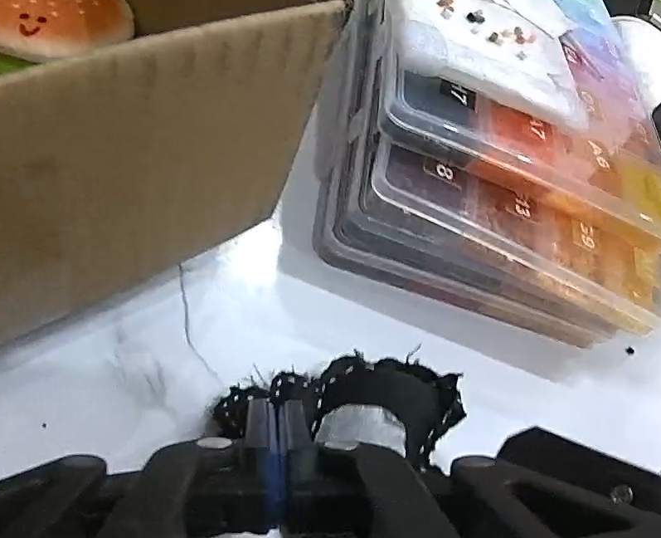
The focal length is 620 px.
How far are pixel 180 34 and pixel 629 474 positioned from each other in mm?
115

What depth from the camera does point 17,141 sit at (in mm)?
90

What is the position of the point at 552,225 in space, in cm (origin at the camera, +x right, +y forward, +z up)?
(7.6, 20.1, 1.5)

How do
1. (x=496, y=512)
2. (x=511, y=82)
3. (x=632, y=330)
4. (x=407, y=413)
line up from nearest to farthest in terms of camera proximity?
(x=496, y=512)
(x=407, y=413)
(x=511, y=82)
(x=632, y=330)

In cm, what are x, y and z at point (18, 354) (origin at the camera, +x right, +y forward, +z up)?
(-8.7, 15.6, -2.4)

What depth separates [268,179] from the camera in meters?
0.155

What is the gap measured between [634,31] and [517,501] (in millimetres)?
1250

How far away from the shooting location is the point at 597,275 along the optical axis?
0.202 metres

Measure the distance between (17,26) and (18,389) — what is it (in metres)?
0.108

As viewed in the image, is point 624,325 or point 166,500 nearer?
point 166,500

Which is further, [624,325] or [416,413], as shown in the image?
[624,325]

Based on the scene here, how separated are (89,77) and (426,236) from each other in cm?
12.6

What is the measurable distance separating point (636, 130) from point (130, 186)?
0.671 ft

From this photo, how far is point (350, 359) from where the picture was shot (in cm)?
16.9

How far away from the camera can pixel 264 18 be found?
0.355ft

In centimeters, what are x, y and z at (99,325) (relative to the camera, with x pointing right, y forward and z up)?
(-6.7, 16.9, -1.7)

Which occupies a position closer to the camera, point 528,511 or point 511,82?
point 528,511

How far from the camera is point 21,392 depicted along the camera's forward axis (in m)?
0.151

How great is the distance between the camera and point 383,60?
0.643ft

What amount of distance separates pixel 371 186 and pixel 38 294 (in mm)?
100

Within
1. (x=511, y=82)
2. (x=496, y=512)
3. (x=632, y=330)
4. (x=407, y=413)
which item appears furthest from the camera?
(x=632, y=330)

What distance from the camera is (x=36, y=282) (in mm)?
125

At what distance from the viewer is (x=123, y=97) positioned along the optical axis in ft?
0.326
